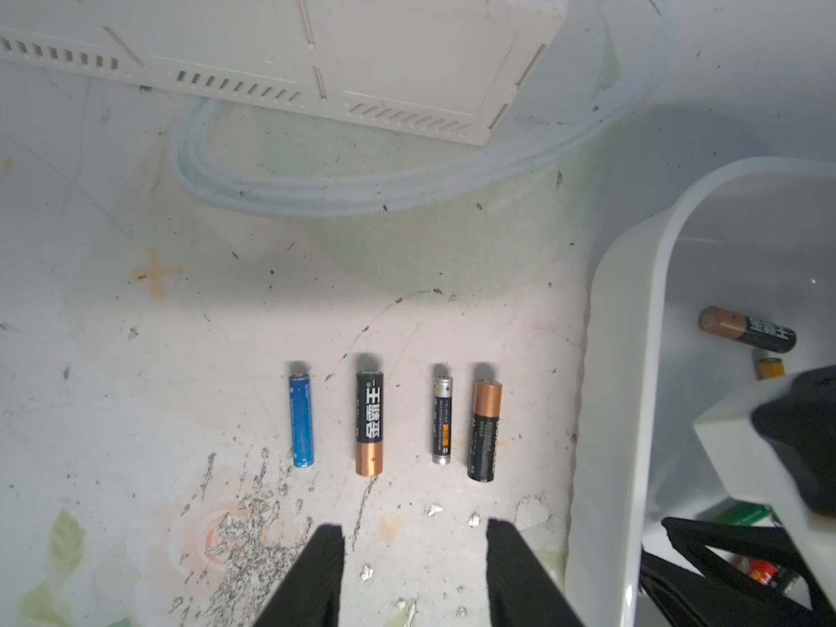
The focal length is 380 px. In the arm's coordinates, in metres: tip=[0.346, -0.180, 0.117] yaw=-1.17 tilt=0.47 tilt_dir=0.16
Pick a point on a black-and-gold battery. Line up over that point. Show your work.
Black-and-gold battery: pixel (487, 390)
Going straight down, the gripper lands at: (390, 411)
Offset right in the image: about 0.049 m
Offset up in the image: about 0.012 m
Image right, in the arm's axes = (cos(yaw), sin(yaw)) = (cos(-1.17), sin(-1.17)) = (0.390, -0.921)
Image up, in the arm's axes = (-sin(yaw), cos(yaw)) = (0.921, 0.390)
Move = offset right * image right + offset up * image up = 0.049 * (0.390, -0.921) + 0.012 * (0.921, 0.390) = (0.030, -0.040) m
Target = tip + move = (0.346, -0.180) + (0.030, -0.040) = (0.376, -0.220) m
Length of the move = sqrt(0.030^2 + (-0.040)^2) = 0.050 m
Lined up to begin with (within 0.02 m)? 0.050 >= 0.02, so no
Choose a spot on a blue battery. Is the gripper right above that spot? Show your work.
Blue battery: pixel (300, 380)
Going straight down, the gripper lands at: (390, 411)
Offset right in the image: about -0.046 m
Offset up in the image: about 0.018 m
Image right, in the arm's axes = (cos(yaw), sin(yaw)) = (cos(-1.17), sin(-1.17)) = (0.390, -0.921)
Image up, in the arm's axes = (-sin(yaw), cos(yaw)) = (0.921, 0.390)
Move = offset right * image right + offset up * image up = -0.046 * (0.390, -0.921) + 0.018 * (0.921, 0.390) = (-0.001, 0.049) m
Target = tip + move = (0.346, -0.180) + (-0.001, 0.049) = (0.345, -0.131) m
Length of the move = sqrt((-0.001)^2 + 0.049^2) = 0.049 m
Lined up (within 0.02 m)? 0.049 >= 0.02, so no
